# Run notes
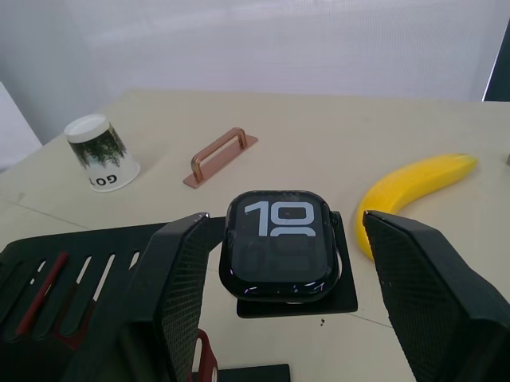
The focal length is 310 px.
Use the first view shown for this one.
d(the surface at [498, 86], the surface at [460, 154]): 32.6cm.
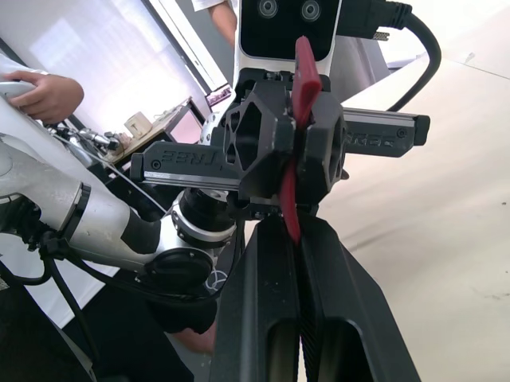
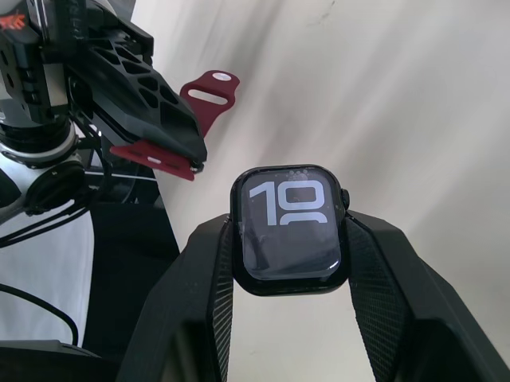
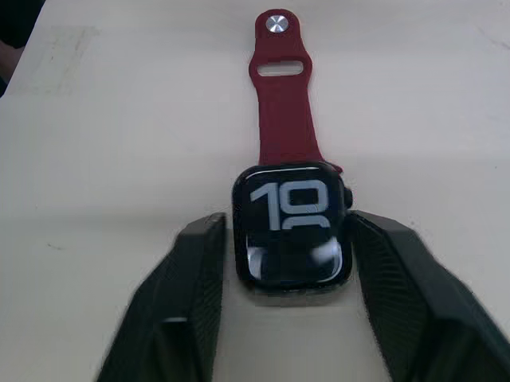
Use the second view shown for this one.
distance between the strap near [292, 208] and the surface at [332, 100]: 2.9cm.
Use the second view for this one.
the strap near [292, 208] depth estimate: 7.6cm.
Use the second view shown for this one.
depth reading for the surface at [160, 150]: 13.3cm.
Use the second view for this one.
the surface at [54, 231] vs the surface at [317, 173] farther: The surface at [54, 231].
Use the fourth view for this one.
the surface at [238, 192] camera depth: 9.5cm.
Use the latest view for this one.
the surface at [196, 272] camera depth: 6.6cm.
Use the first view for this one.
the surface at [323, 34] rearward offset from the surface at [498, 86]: 8.8cm.
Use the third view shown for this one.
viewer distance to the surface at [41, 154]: 26.5cm.
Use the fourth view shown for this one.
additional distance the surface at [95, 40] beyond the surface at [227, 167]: 3.3cm.
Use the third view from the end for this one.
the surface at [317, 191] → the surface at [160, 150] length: 8.1cm.
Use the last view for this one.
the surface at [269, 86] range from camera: 12.6cm.
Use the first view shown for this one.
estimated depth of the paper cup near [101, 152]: 43.5cm.
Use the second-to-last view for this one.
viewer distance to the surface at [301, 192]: 9.9cm.
